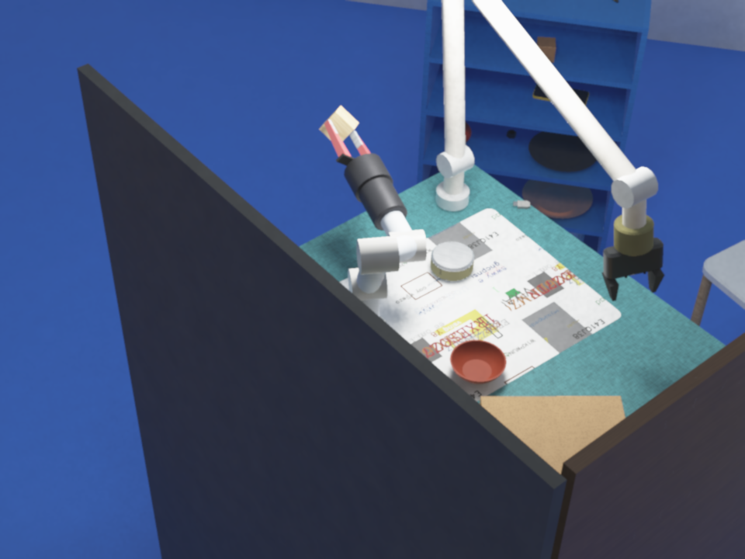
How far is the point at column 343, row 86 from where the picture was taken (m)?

4.53

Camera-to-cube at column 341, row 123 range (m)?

2.44

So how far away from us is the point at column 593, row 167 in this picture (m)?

3.63

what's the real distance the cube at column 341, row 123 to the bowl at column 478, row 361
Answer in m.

0.54

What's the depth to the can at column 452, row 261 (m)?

2.42

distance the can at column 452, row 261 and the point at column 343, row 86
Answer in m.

2.22

